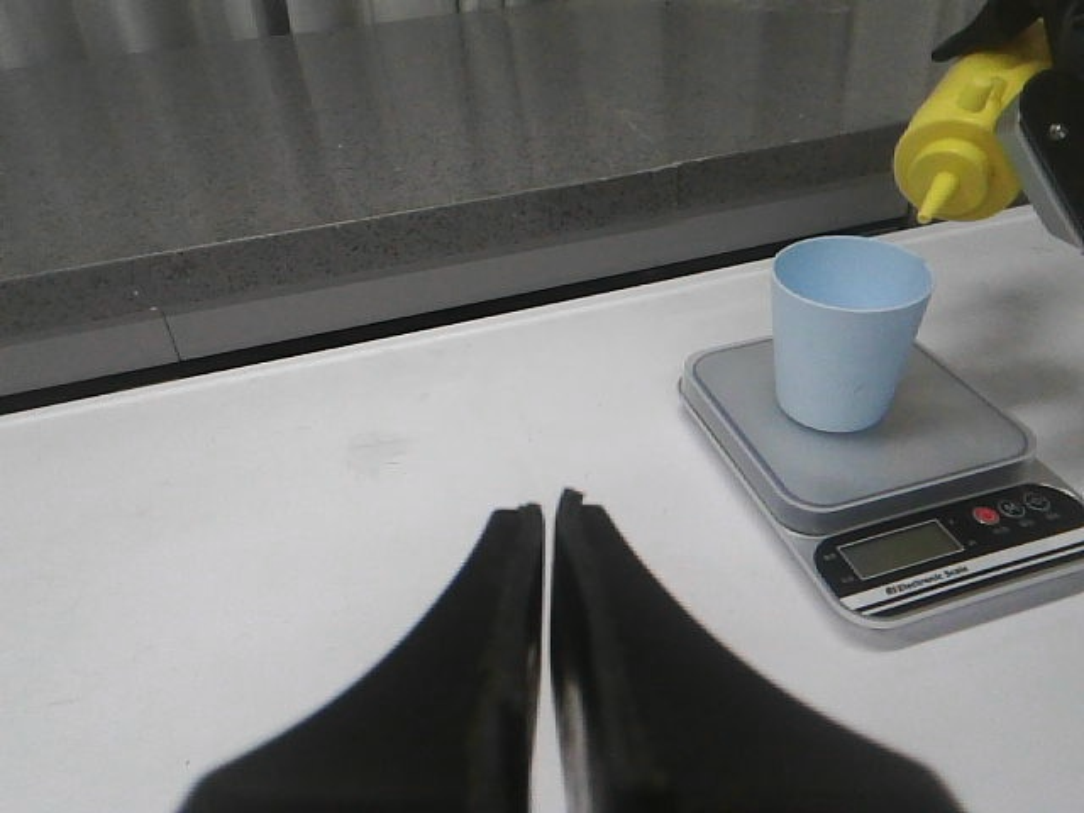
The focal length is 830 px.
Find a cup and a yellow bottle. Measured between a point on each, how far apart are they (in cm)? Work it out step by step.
Cup: at (837, 346), depth ≈ 39.6 cm
Yellow bottle: at (951, 165), depth ≈ 40.4 cm
Difference across the image ≈ 10.4 cm
Depth difference = 40.4 − 39.6 = 0.8 cm
Distance = √(difference across the image² + depth difference²) = √(10.4² + 0.8²) = 10.4 cm
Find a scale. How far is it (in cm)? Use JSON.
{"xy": [920, 515], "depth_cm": 40.7}
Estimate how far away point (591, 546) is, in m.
0.105
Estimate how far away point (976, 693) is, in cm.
35.0
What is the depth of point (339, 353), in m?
0.603
